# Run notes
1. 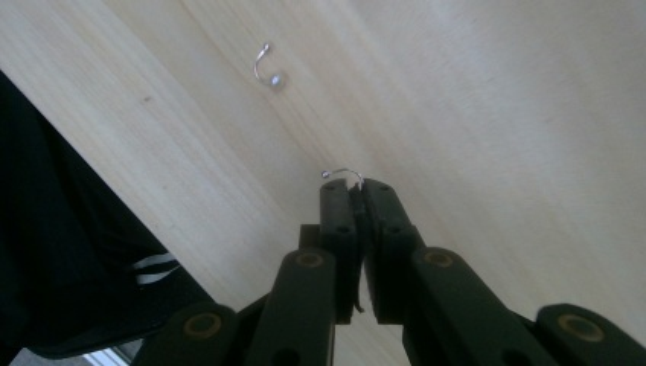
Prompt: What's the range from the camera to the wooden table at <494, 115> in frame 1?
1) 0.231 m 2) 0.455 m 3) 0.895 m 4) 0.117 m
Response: 4) 0.117 m

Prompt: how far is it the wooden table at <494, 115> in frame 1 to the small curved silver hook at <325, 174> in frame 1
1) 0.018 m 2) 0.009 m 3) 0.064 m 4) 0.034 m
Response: 3) 0.064 m

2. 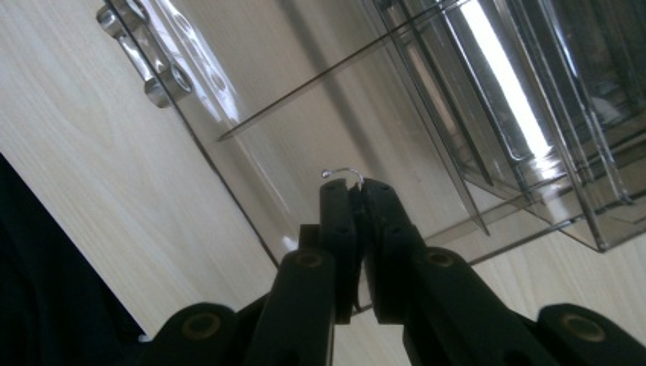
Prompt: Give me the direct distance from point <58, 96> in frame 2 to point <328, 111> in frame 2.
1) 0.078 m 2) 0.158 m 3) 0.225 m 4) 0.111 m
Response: 2) 0.158 m

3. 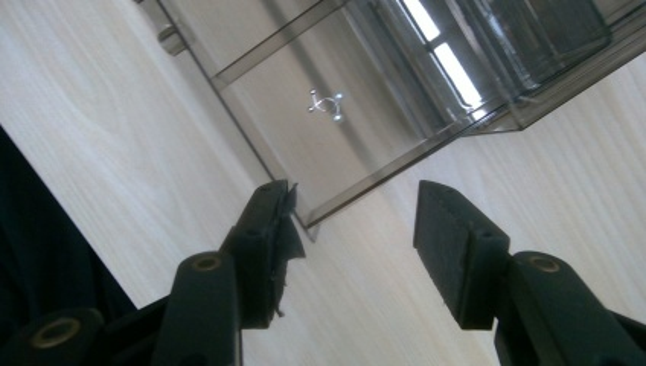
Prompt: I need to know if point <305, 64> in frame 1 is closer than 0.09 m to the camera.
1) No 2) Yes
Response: 1) No

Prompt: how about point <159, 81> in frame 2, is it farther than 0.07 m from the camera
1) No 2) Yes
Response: 2) Yes

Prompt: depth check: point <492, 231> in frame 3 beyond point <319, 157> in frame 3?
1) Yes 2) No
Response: 2) No

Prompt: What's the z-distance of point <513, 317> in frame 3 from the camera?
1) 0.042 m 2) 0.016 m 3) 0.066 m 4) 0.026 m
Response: 3) 0.066 m

